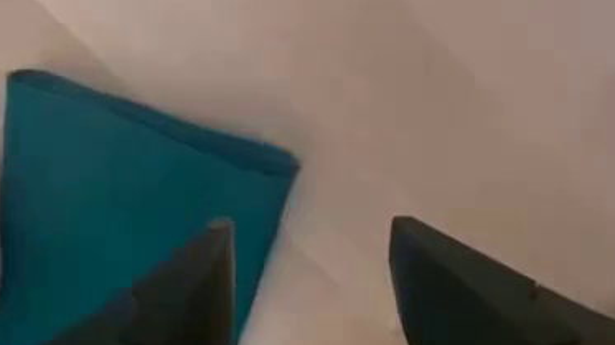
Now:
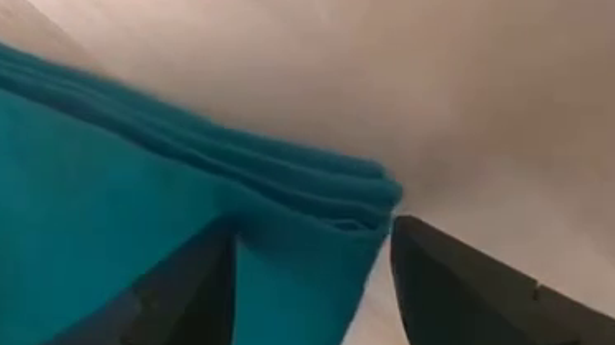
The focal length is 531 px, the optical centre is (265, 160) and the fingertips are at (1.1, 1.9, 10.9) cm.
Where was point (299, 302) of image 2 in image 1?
[244, 232]
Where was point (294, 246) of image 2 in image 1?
[243, 196]
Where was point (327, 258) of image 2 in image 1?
[257, 196]
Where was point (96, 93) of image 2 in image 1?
[134, 109]
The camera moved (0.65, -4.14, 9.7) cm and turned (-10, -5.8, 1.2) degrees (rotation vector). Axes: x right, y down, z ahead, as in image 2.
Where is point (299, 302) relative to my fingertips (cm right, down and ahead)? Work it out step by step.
Same point in image 1: (244, 232)
Lens distortion: small
With the camera's turn undone = (244, 232) rotated by (10, 5.8, -1.2) degrees = (298, 139)
Shift in y = 139 − 302 = -163 px
Pixels from centre = 139 − 160 = -21 px
Depth = (focal length × move down − pixels from centre × move ahead) ÷ shift = (531 × (-4.14) − (-21) × 9.7) ÷ (-163) = (-2198.34 − (-203.7)) ÷ (-163) = -1994.64 ÷ (-163) = 12.2 cm
Right of the camera = (x − centre x) × depth ÷ focal length = (299 − 265) × 12.2 ÷ 531 = 0.8 cm
Down from the camera = (y − centre y) × depth ÷ focal length = (302 − 160) × 12.2 ÷ 531 = 3.3 cm
From the fingertips = (right, down, depth) − fingertips = (0.8, 3.3, 12.2) − (1.1, 1.9, 10.9) = (-0.3, 1.4, 1.3) cm
If I closed now, would that point be between the fingertips? no
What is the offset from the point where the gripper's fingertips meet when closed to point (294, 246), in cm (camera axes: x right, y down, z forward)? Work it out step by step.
Same point in image 1: (243, 196)
Lens distortion: small
With the camera's turn undone = (243, 196) rotated by (10, 5.8, -1.2) degrees = (297, 103)
Shift in y = 103 − 246 = -143 px
Pixels from centre = 103 − 160 = -57 px
Depth = (focal length × move down − pixels from centre × move ahead) ÷ shift = (531 × (-4.14) − (-57) × 9.7) ÷ (-143) = (-2198.34 − (-552.9)) ÷ (-143) = -1645.44 ÷ (-143) = 11.5 cm
Right of the camera = (x − centre x) × depth ÷ focal length = (294 − 265) × 11.5 ÷ 531 = 0.6 cm
Down from the camera = (y − centre y) × depth ÷ focal length = (246 − 160) × 11.5 ÷ 531 = 1.9 cm
From the fingertips = (right, down, depth) − fingertips = (0.6, 1.9, 11.5) − (1.1, 1.9, 10.9) = (-0.5, 0.0, 0.6) cm
If I closed now, would that point be between the fingertips? maybe
